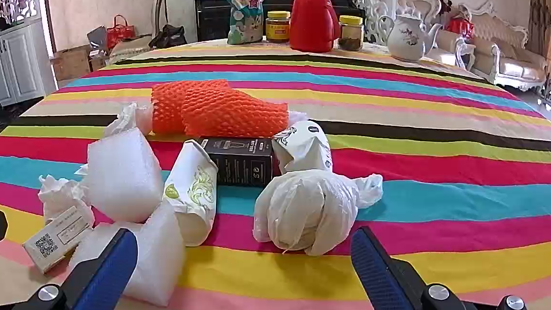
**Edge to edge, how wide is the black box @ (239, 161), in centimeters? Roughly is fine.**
Looks like 6 cm.

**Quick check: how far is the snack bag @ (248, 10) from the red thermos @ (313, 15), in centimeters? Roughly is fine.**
Just about 21 cm.

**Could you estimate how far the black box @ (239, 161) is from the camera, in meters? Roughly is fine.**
Looks like 0.30 m.

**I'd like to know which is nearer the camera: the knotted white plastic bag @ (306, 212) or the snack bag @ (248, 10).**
The knotted white plastic bag, it seems.

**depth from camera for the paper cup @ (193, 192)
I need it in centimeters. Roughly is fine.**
The camera is 25 cm from the paper cup @ (193, 192).

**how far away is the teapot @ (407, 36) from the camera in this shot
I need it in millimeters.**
730 mm.

